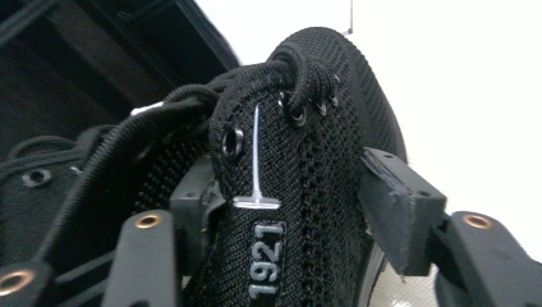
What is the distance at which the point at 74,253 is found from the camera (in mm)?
77

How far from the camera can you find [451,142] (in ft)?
1.101

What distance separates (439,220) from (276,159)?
47 millimetres

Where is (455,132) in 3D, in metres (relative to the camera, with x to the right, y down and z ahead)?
(0.228, -0.026, 0.340)

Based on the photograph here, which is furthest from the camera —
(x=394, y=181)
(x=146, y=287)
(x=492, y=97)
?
(x=492, y=97)

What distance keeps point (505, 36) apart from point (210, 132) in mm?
473

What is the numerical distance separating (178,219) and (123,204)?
0.084ft

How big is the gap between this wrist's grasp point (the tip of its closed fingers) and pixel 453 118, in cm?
33.2

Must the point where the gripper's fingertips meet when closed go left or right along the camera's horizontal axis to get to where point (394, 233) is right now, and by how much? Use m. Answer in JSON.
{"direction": "right", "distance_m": 0.026}

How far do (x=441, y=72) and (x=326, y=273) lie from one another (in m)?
0.417

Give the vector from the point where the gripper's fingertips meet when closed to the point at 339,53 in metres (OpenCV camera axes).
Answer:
(0.020, -0.049, 0.004)

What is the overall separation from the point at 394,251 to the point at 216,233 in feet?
0.168

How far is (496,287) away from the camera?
0.166 ft

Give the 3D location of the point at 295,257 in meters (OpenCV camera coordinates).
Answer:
(0.007, 0.031, 0.082)

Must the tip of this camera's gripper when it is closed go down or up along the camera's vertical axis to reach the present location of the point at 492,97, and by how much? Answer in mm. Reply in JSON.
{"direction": "up", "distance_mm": 75}

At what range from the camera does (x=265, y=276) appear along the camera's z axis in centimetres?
7.9

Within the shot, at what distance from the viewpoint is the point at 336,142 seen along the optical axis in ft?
0.309

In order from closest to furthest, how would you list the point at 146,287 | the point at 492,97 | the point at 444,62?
the point at 146,287
the point at 492,97
the point at 444,62

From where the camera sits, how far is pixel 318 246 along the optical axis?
8.5 centimetres

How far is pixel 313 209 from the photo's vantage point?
86mm

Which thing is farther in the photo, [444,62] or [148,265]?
[444,62]

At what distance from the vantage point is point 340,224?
0.091 m

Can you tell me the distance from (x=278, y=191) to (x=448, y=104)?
1.227 ft

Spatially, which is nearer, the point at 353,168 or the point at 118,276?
the point at 118,276

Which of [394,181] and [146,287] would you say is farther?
[394,181]

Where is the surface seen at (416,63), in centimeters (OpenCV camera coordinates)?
(22.7, -14.0, 43.1)

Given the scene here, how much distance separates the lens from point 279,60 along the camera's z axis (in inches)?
3.71
